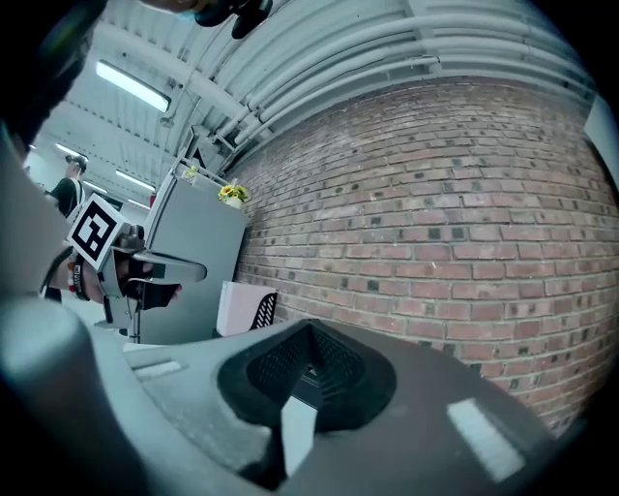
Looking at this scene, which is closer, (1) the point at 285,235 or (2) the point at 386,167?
(2) the point at 386,167

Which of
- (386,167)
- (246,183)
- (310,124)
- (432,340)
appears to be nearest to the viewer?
(432,340)

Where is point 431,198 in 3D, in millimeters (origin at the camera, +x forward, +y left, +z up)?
(415, -434, 174)

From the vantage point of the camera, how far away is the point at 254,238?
3.107ft

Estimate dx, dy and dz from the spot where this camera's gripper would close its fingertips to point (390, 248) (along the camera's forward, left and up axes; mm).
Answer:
(358, -283, 48)

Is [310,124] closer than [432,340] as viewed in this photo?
No

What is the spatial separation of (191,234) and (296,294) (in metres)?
0.631

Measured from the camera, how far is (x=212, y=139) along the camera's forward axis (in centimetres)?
143.1

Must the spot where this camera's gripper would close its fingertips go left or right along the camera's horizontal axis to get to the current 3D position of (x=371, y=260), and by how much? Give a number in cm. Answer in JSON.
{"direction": "right", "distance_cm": 22.7}

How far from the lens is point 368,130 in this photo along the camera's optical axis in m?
0.661

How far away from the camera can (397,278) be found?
42.5cm

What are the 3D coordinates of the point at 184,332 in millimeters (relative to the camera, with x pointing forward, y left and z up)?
(581, 687, -468)

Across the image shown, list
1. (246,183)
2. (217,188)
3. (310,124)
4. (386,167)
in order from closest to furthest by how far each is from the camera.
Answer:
(386,167)
(310,124)
(217,188)
(246,183)

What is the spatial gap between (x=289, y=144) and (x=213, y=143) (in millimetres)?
1221

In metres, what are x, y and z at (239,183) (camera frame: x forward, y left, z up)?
(1.490, 0.801, 0.723)

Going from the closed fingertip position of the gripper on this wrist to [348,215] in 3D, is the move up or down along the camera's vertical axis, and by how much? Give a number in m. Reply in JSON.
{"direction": "up", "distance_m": 0.186}

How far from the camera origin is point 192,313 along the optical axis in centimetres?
63.9

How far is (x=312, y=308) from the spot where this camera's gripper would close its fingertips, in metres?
0.499

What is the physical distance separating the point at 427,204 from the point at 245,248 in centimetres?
105.4

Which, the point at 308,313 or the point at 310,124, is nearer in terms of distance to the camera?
the point at 308,313

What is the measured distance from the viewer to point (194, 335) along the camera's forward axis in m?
0.627

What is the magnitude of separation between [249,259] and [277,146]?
110.5cm

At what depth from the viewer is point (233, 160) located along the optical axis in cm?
190.8

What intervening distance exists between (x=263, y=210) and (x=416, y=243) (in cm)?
91.9

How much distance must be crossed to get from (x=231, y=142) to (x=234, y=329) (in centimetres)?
199.9

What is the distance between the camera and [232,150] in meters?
1.505

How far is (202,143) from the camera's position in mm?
1418
